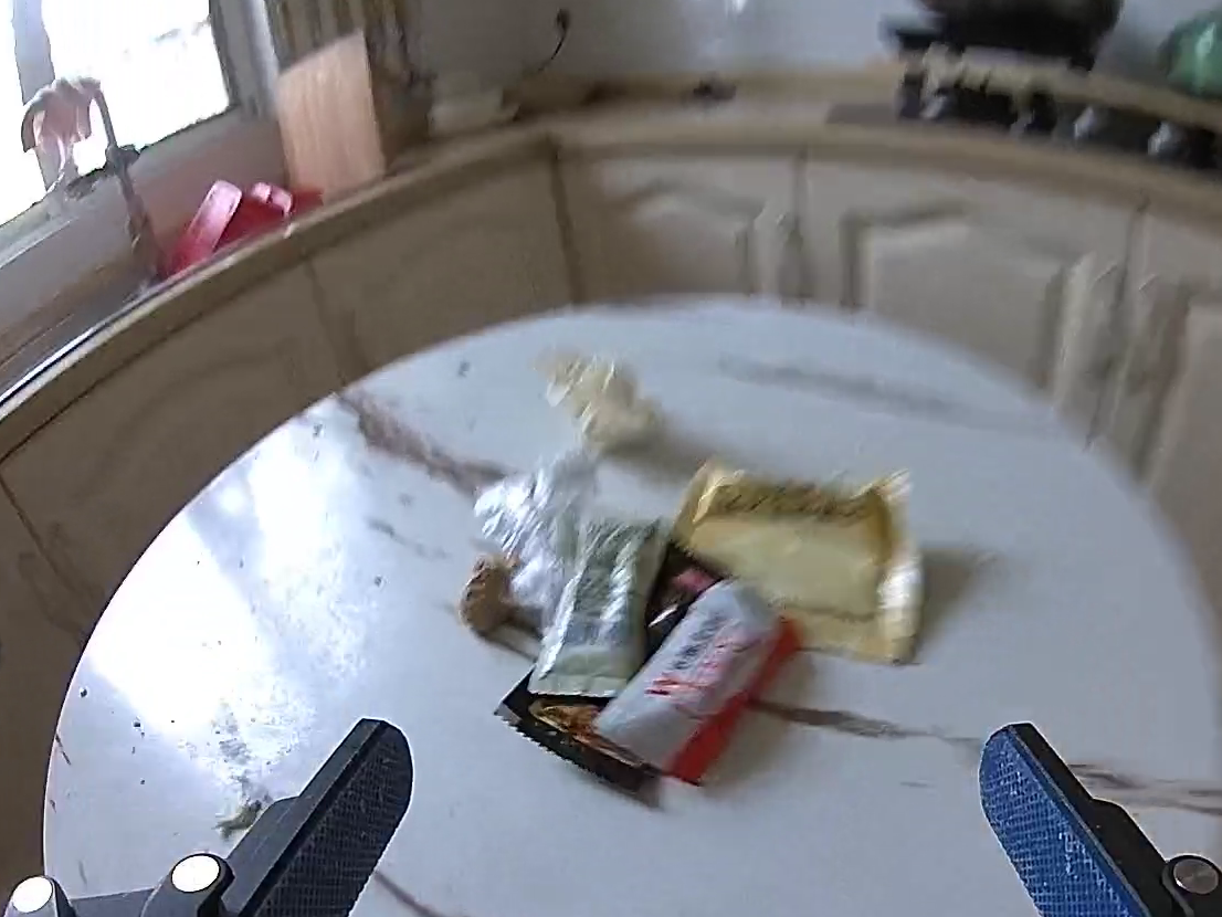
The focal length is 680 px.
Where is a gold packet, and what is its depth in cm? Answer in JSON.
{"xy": [807, 539], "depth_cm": 27.5}
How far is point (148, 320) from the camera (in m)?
0.514
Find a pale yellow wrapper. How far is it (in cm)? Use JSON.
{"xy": [604, 397], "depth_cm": 34.6}
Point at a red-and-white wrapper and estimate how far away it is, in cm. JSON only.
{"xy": [697, 686], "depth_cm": 21.8}
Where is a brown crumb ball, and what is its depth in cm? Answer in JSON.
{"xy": [488, 598], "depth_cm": 26.7}
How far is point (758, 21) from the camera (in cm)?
112.8
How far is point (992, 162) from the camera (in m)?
0.629
